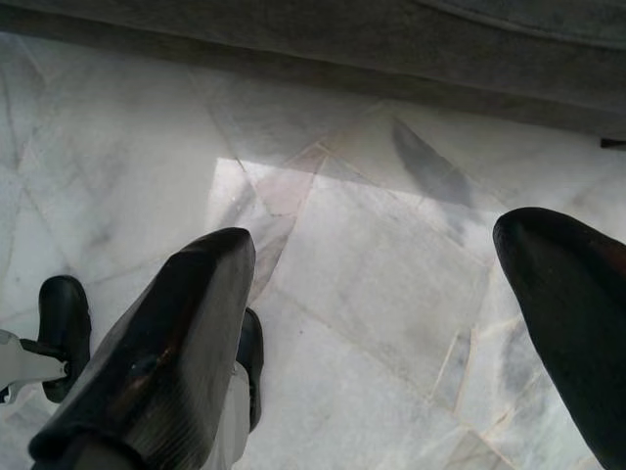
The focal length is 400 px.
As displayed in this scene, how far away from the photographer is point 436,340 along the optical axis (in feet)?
2.133

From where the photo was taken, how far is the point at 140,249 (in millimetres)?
632

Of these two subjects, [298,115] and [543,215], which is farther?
[298,115]

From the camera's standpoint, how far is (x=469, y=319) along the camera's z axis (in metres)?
0.654

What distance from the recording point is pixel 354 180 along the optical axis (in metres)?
0.652

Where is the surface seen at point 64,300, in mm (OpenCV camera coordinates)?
(-383, 105, 602)

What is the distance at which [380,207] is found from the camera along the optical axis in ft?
2.143

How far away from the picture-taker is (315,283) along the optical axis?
644mm

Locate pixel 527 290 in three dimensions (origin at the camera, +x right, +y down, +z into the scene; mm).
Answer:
(49, 13, 90)

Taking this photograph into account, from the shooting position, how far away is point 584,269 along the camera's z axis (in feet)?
0.232

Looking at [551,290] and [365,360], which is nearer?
[551,290]

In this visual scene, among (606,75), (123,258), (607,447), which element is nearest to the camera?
(607,447)

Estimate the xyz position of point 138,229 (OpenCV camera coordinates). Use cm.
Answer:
(-28.2, -0.3, 63.2)

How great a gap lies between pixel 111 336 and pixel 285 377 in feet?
2.021

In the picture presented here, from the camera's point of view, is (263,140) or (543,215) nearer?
(543,215)

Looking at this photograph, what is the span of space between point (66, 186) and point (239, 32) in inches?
17.30

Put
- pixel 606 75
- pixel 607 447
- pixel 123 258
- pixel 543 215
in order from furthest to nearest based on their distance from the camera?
pixel 123 258
pixel 606 75
pixel 543 215
pixel 607 447

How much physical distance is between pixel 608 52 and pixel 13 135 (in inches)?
30.61

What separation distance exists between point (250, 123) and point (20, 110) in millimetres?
369

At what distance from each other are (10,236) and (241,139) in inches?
15.59

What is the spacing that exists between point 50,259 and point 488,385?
739 millimetres

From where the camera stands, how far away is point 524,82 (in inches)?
13.98

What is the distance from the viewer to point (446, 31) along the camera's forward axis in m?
0.305
